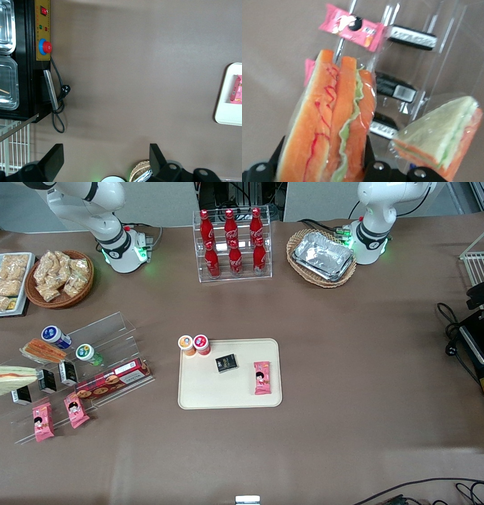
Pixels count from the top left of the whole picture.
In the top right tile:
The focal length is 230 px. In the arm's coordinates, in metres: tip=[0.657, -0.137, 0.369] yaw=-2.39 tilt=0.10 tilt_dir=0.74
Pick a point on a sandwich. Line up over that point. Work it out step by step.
Sandwich: at (327, 131)
Spot straight below the gripper: (327, 144)
Offset right in the image ≈ 0.004 m
Offset up in the image ≈ 0.019 m
Image right, in the arm's axes = (cos(yaw), sin(yaw)) = (cos(-2.39), sin(-2.39)) = (-0.731, -0.683)
Image up, in the arm's axes = (-sin(yaw), cos(yaw)) = (0.683, -0.731)
Move = offset right * image right + offset up * image up = 0.004 * (-0.731, -0.683) + 0.019 * (0.683, -0.731) = (0.010, -0.017) m
Target = tip + move = (0.657, -0.137) + (0.010, -0.017) = (0.667, -0.154) m
Distance to move = sqrt(0.010^2 + (-0.017)^2) = 0.01972 m
Lined up already (within 0.02 m)? 0.01972 < 0.02, so yes
